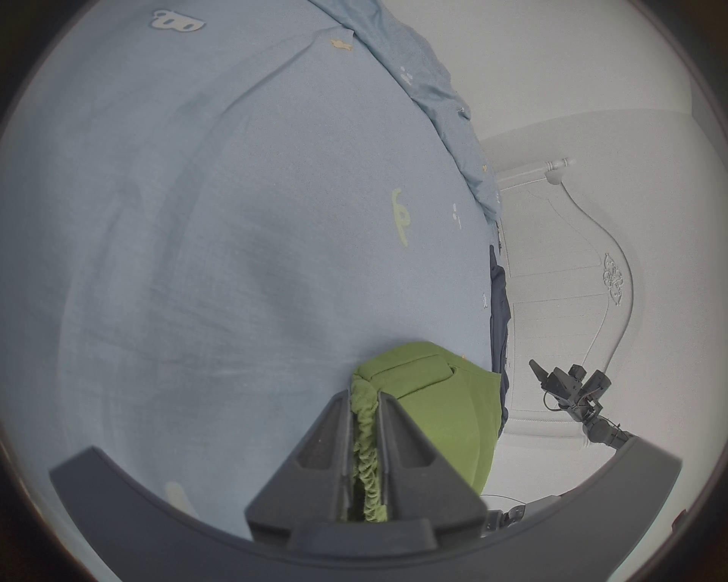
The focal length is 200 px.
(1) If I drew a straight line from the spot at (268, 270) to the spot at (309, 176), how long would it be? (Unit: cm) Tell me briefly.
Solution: roughly 5.7 cm
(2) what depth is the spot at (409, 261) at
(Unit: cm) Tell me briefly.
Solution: Maybe 16.1 cm.
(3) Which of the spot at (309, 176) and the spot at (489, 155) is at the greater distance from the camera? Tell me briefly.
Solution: I think the spot at (489, 155).
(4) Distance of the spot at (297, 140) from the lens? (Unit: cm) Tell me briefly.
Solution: 8.9 cm or so.
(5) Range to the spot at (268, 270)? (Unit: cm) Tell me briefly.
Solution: The camera is 7.5 cm from the spot at (268, 270).
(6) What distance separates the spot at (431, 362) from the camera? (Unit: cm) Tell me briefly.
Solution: 13.4 cm from the camera.
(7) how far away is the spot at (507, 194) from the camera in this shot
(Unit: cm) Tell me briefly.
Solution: Roughly 90.7 cm.
